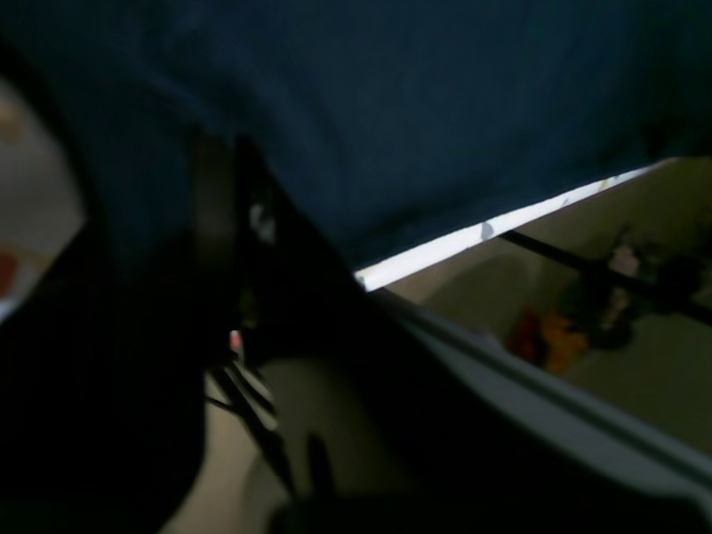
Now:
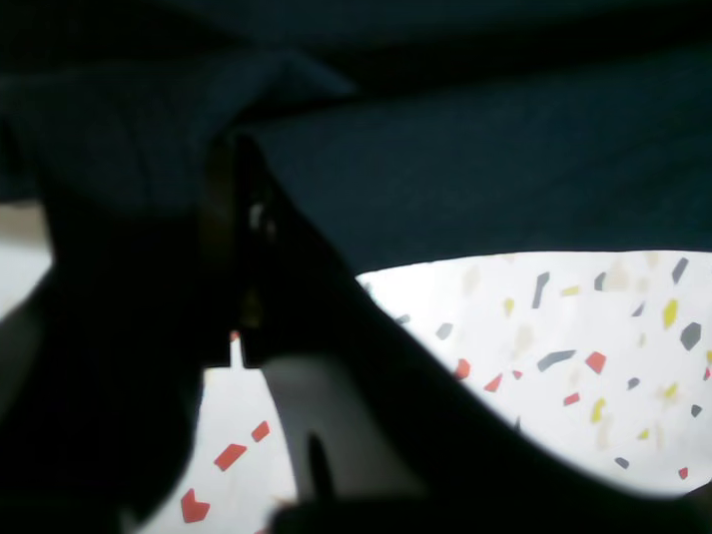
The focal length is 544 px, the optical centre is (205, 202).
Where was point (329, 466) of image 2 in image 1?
on the gripper
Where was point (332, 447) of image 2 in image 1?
on the gripper
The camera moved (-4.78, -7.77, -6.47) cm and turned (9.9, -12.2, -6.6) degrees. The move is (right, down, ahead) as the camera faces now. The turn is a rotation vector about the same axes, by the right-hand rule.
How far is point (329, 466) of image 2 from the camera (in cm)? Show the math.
Same point in image 1: it moves with the camera, so can't triangulate
Depth by eye: about 7.3 cm
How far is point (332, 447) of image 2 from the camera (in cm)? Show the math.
Same point in image 1: it moves with the camera, so can't triangulate
Depth by eye: about 7.2 cm
